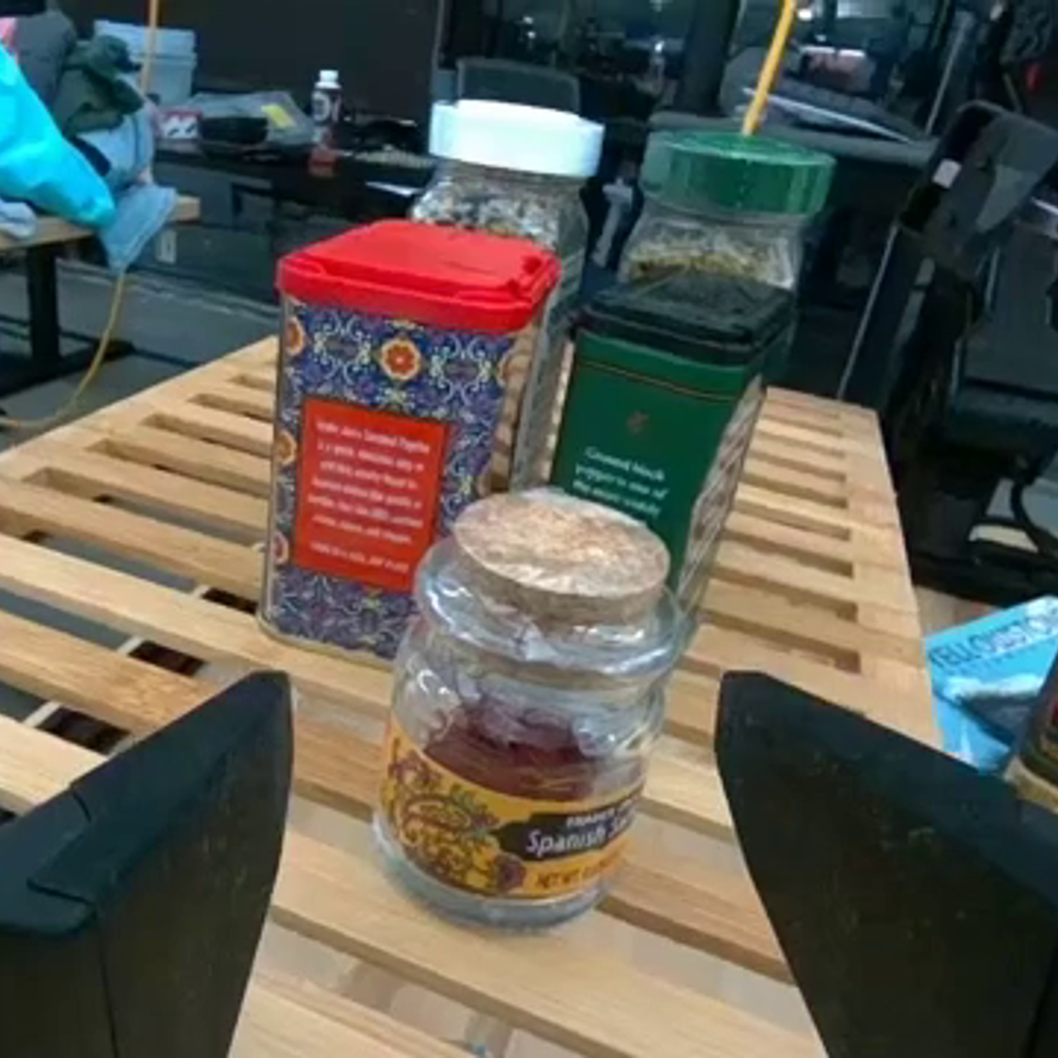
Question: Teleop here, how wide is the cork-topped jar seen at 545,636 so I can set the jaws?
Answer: around 3.9 cm

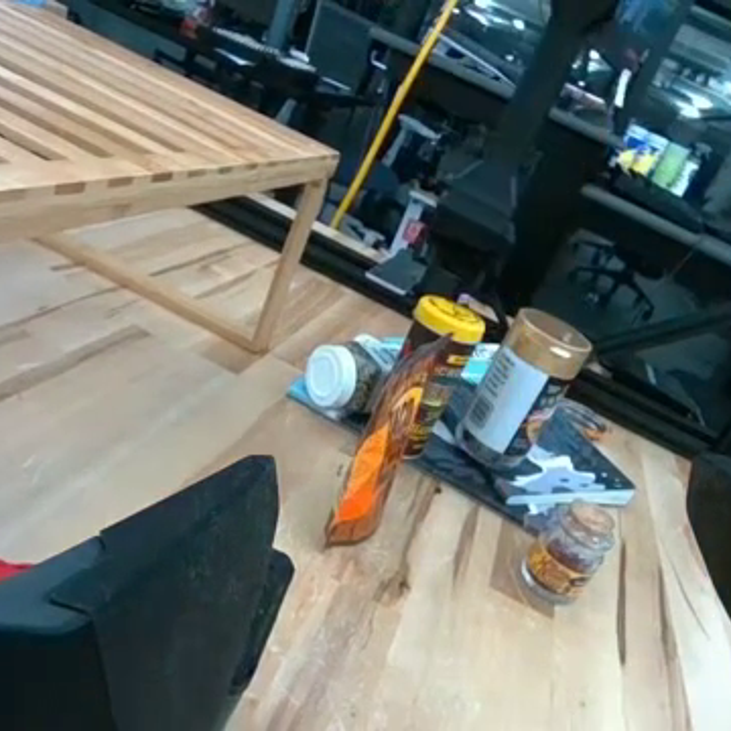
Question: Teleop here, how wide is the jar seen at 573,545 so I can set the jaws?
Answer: around 4.0 cm

